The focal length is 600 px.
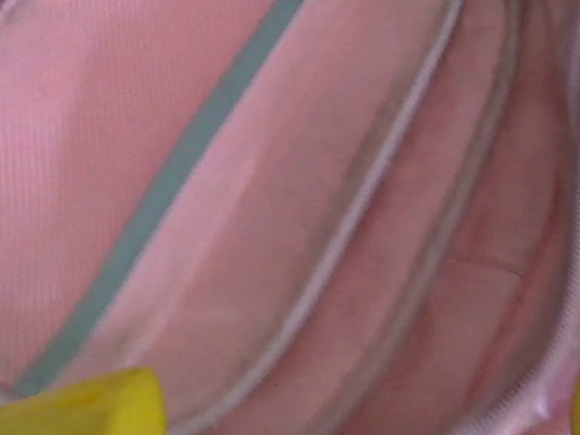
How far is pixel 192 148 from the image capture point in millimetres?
194

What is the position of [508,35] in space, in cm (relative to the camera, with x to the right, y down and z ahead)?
(7.7, -6.4, 19.9)

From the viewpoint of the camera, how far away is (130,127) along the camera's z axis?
0.201m

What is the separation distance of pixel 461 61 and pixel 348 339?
101 millimetres

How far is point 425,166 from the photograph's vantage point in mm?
192

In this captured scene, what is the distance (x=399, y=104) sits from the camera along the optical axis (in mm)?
190

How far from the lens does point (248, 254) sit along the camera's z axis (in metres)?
0.182

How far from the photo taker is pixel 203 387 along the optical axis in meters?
0.174

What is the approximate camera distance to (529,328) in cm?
16.8

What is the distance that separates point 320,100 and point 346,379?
0.088 meters

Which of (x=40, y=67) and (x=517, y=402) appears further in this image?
(x=40, y=67)

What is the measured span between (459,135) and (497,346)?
0.069 m

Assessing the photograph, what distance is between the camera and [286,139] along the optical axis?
0.192 meters

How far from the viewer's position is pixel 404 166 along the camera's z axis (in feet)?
0.633

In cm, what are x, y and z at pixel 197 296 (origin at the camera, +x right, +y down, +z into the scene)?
(-2.7, 2.3, 18.1)

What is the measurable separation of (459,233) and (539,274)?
2.7 cm

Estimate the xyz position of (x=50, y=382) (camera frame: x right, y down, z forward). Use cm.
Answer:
(-6.7, 4.6, 17.9)

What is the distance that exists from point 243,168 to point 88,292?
59mm

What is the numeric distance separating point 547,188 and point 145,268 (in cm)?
12.6
